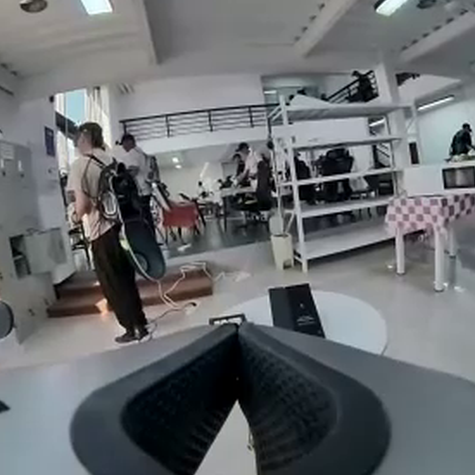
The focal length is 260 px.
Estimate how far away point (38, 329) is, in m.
1.996
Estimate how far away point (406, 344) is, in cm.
130.9
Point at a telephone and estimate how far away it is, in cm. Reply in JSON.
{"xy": [296, 310], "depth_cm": 62.9}
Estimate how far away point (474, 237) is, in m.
2.641
